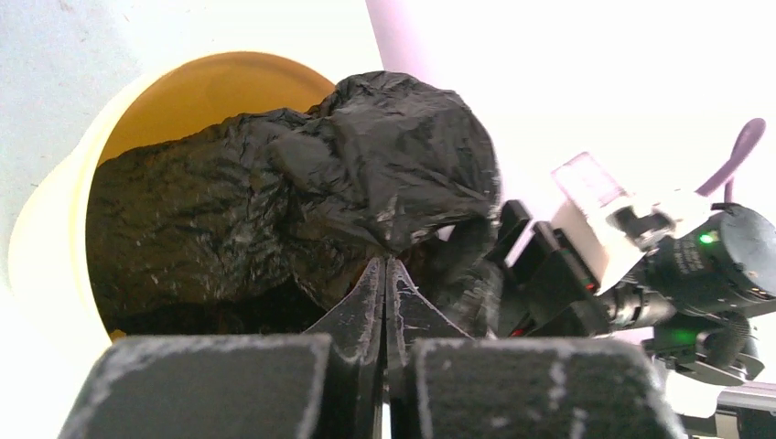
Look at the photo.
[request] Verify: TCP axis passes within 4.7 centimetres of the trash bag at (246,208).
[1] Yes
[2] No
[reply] [2]
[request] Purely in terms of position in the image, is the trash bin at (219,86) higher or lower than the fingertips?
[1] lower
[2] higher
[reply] [2]
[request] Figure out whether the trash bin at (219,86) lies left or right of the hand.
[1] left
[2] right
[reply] [1]
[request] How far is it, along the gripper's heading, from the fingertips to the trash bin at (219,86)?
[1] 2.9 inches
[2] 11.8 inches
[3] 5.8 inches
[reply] [3]
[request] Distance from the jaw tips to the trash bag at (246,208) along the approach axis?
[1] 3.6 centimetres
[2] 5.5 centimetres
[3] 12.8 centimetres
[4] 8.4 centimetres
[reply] [2]
